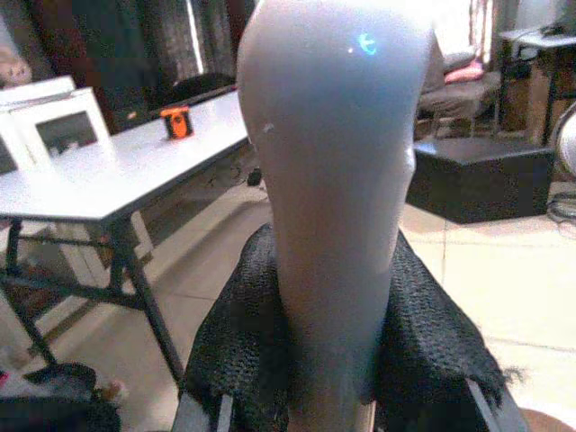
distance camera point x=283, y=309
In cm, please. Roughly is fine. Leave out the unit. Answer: 6
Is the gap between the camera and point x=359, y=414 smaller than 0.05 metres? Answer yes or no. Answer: no
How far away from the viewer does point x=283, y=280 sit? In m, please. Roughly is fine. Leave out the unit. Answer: 0.06
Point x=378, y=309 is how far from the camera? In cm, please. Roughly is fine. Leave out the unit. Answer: 6
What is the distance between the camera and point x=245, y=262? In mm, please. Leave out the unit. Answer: 76
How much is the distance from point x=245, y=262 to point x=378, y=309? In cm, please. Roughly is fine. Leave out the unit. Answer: 3
